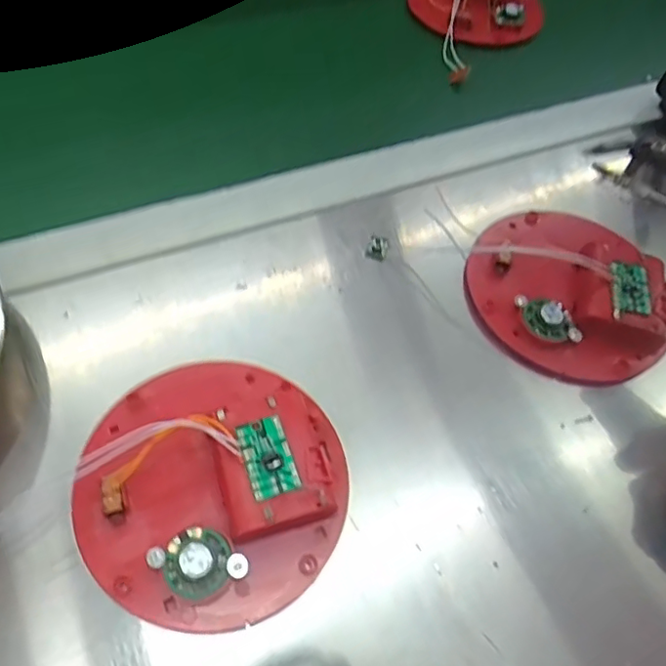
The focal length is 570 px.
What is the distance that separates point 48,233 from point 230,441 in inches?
7.29

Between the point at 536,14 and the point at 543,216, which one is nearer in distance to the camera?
the point at 543,216

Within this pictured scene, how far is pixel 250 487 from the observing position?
0.801ft

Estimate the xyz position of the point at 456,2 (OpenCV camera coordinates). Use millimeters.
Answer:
(110, -297, 519)

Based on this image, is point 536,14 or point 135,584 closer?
point 135,584

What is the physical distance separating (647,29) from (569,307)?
0.35 m

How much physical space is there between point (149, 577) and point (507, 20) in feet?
1.79

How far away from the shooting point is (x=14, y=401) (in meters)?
0.32

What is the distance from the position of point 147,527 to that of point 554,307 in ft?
0.80

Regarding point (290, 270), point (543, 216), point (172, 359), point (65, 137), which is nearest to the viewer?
point (172, 359)

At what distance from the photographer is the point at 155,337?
30.7 cm

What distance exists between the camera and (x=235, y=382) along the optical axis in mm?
291

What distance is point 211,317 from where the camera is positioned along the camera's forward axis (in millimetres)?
316

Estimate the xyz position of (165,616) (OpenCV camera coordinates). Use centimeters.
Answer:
(-6.9, 11.6, 22.9)

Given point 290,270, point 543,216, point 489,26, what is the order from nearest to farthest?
point 290,270 < point 543,216 < point 489,26

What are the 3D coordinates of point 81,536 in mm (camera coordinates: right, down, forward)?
(-109, 88, 241)

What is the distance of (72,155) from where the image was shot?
23.78 inches

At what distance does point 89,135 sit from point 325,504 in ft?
1.75

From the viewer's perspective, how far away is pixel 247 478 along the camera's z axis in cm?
24.6

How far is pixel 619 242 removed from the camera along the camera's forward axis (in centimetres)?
37.5

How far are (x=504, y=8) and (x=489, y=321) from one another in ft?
1.20

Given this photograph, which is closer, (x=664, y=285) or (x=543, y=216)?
(x=664, y=285)

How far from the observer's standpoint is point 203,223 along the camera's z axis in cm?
35.8
